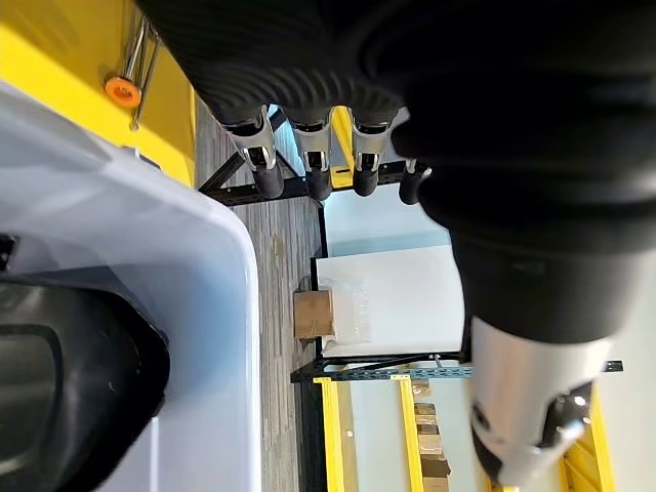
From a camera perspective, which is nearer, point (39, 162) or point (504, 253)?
point (504, 253)

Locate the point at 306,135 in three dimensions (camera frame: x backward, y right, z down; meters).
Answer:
(-0.144, -0.013, -0.058)

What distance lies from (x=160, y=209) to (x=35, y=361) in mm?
101

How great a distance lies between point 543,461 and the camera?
0.069 m

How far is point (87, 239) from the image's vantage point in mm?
175

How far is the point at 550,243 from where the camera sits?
0.049m

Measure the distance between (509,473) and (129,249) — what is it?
21.2cm

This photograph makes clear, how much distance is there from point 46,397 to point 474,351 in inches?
8.27

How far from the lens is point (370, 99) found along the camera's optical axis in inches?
3.17

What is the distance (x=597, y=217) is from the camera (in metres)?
0.046

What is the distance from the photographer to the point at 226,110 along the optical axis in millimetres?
95

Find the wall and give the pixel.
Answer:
(153,267)

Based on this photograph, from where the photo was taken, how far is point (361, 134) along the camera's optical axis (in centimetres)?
14.3

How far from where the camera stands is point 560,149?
0.149 feet

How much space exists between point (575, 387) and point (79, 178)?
0.173 m

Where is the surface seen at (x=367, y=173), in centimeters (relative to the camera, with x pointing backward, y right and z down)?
(-17.3, 1.7, -4.9)

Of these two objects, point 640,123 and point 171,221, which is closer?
point 640,123
